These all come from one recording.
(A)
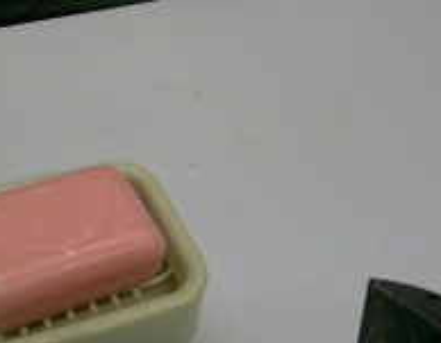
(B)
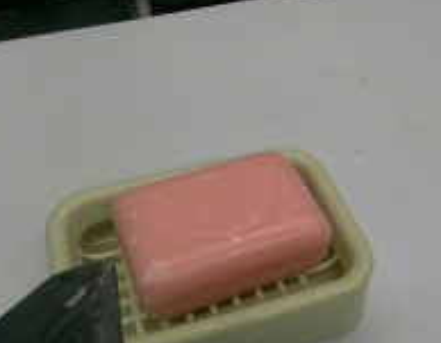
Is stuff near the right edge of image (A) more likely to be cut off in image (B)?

yes

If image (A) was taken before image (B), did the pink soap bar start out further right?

no

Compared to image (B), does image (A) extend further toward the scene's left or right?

right

